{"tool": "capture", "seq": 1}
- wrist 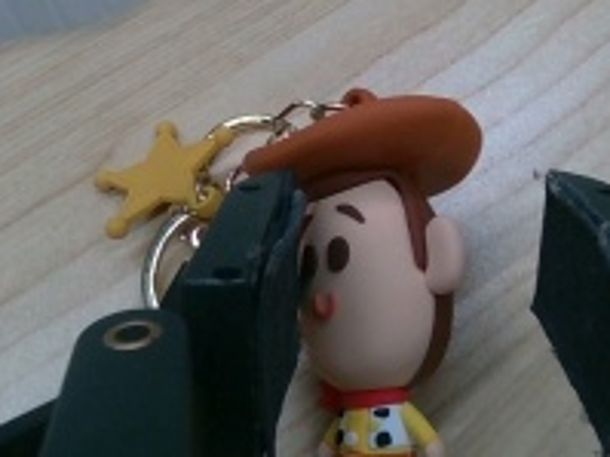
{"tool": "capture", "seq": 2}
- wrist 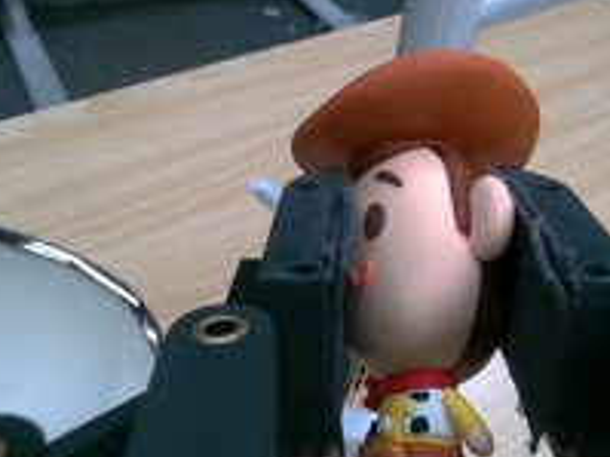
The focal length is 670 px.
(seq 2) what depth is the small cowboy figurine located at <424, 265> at 3.6 inches
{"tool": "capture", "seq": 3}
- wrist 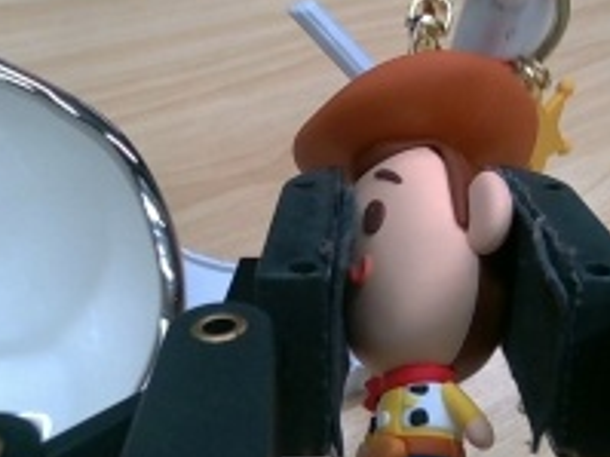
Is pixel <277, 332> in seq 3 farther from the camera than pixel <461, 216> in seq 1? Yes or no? no
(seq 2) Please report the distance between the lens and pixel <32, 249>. 8.9 inches
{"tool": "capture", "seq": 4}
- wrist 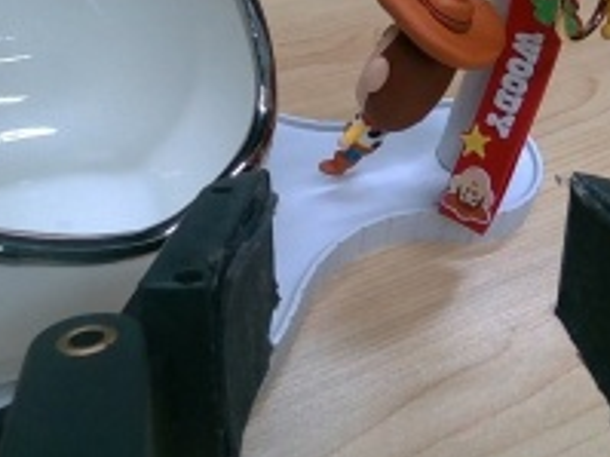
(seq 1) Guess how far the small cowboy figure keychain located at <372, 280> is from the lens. 3.4 inches
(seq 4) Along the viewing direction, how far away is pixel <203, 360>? 3.0 inches
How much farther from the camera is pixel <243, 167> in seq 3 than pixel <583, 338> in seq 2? 8.1 inches
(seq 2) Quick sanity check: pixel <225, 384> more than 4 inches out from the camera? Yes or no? no
